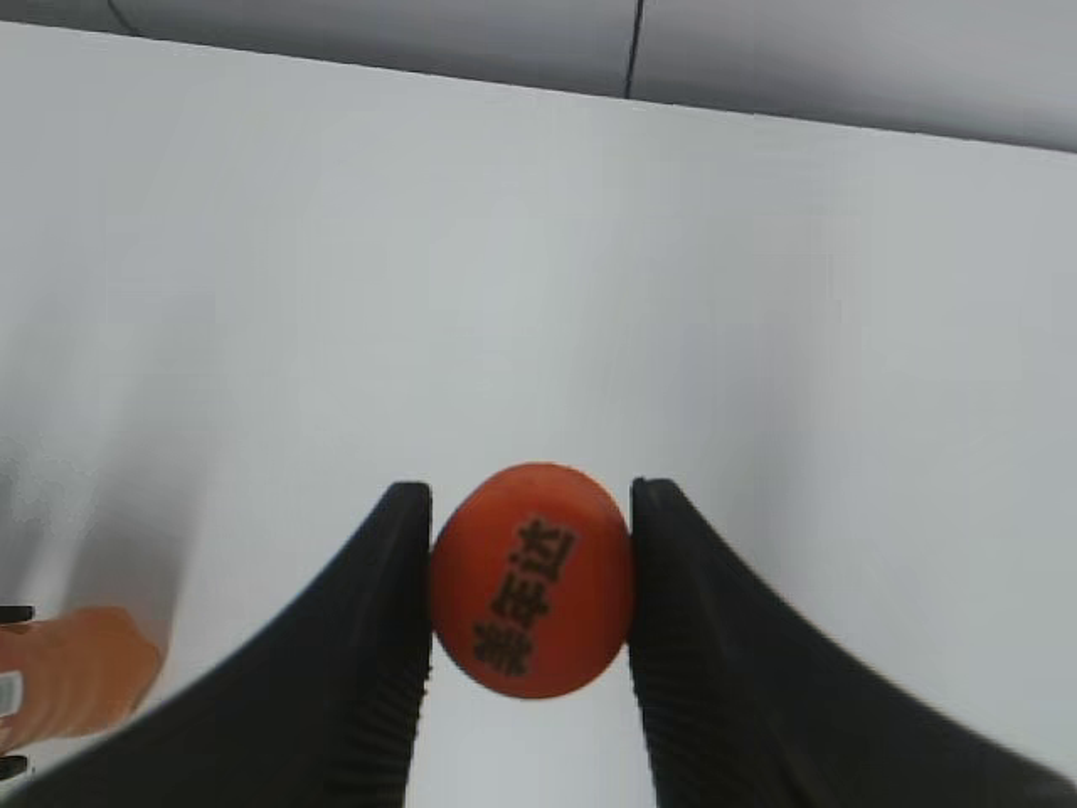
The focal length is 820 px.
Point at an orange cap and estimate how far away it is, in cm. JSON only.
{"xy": [530, 583], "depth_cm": 10.9}
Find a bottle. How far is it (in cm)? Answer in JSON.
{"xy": [76, 674], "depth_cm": 38.3}
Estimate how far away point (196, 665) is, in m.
0.434
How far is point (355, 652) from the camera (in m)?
0.077
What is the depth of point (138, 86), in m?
0.507
